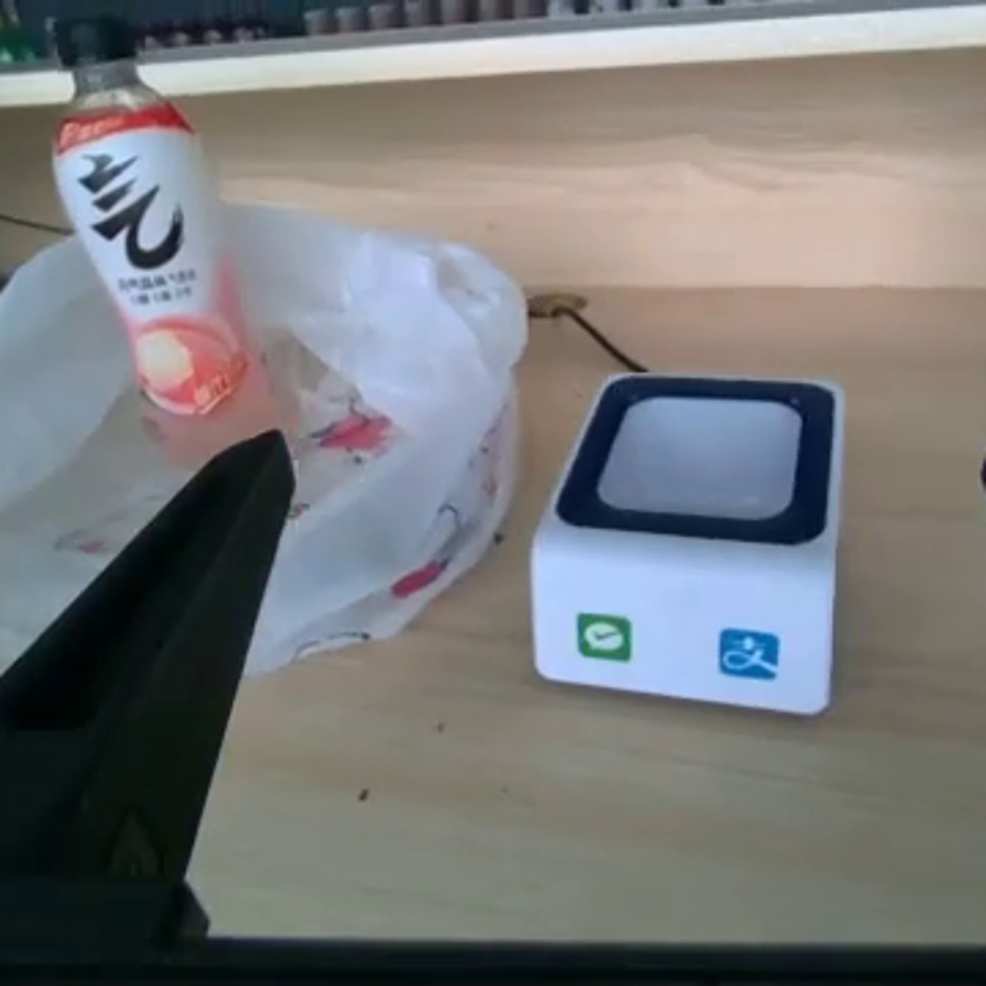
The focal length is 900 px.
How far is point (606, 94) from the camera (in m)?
0.583
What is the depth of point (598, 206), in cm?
62.7
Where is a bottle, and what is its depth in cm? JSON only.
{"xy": [130, 162], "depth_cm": 38.4}
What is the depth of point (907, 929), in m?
0.237
